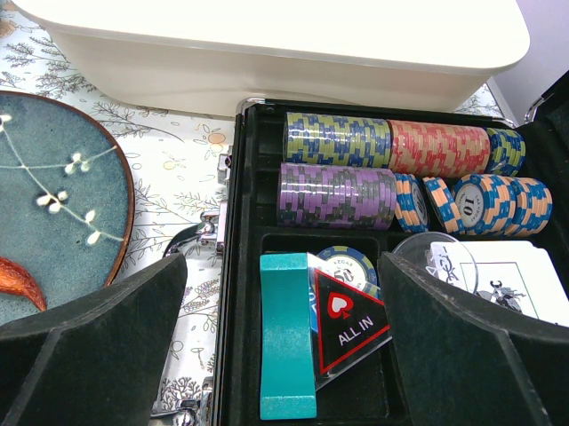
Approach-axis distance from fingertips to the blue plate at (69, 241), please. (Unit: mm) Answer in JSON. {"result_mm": 34}
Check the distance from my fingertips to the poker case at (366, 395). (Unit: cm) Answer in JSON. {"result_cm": 8.9}
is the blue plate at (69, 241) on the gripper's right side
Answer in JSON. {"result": false}
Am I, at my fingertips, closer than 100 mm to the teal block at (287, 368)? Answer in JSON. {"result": true}
